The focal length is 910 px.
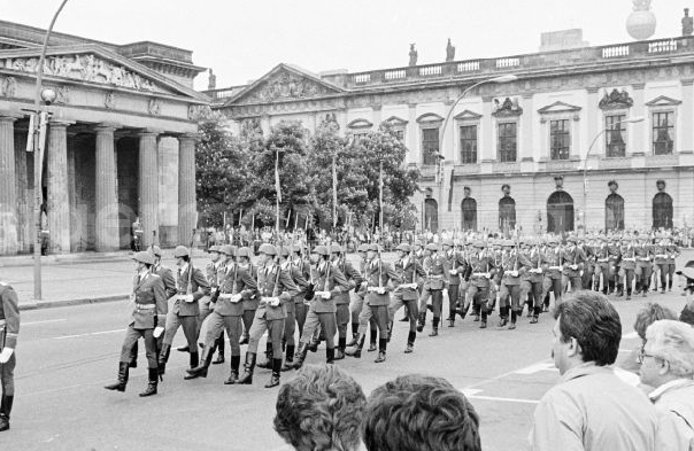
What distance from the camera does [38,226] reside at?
24.1 metres

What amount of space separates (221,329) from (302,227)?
1482 inches

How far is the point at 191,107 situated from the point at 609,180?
3264cm

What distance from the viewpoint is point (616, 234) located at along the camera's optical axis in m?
31.1

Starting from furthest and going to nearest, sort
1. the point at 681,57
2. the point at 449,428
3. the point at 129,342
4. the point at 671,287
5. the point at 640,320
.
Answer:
the point at 681,57
the point at 671,287
the point at 129,342
the point at 640,320
the point at 449,428

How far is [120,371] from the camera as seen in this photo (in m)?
11.4

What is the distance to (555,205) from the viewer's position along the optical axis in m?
68.5

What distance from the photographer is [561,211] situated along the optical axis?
6847cm

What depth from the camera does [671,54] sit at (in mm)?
63570

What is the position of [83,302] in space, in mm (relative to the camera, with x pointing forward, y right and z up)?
(24358, -7092, -2069)

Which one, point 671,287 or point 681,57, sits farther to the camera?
point 681,57

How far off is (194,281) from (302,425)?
35.1 feet

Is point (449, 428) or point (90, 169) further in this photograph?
point (90, 169)

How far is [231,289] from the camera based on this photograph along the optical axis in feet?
44.4

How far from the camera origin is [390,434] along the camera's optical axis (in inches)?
91.9

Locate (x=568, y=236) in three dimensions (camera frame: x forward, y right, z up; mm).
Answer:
(28003, 6716, -353)

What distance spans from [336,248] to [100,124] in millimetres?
31071

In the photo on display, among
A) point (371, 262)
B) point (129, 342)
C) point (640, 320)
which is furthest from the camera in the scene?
point (371, 262)

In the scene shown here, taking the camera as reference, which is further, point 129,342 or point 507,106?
point 507,106

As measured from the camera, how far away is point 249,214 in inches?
2000

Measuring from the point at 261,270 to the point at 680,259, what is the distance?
1487 inches

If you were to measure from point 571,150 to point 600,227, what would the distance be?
5.99m

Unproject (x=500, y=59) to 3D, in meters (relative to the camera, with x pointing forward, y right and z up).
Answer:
(70.48, 11.69, 12.71)
